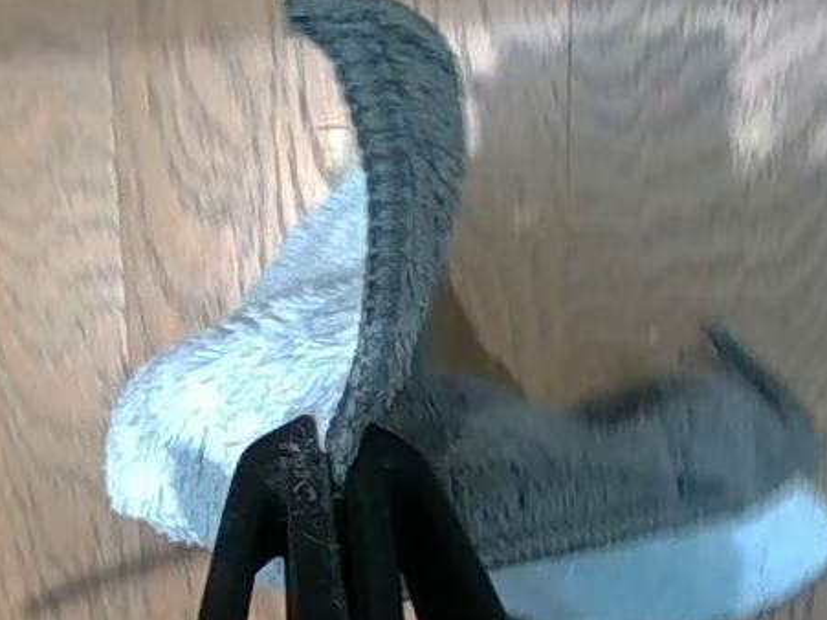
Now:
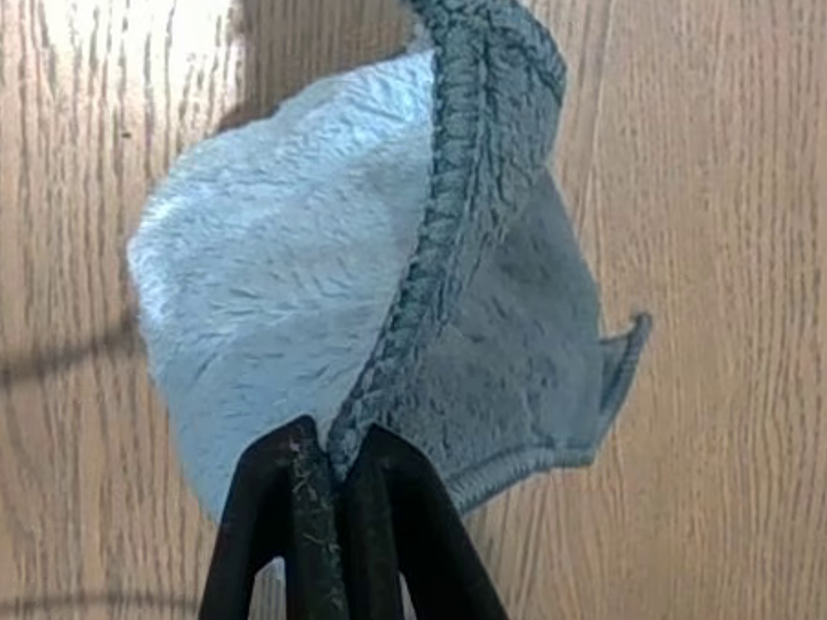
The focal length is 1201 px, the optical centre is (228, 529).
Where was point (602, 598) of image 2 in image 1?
out of view
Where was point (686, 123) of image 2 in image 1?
out of view
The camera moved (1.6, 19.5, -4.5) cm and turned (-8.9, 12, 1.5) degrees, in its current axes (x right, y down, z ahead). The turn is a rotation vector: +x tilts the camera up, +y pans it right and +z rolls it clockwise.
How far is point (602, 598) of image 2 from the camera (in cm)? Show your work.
Same point in image 1: out of view, so can't triangulate
Estimated depth ~ 51.5 cm
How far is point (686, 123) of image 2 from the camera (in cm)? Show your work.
Same point in image 1: out of view, so can't triangulate
Estimated depth ~ 43.5 cm
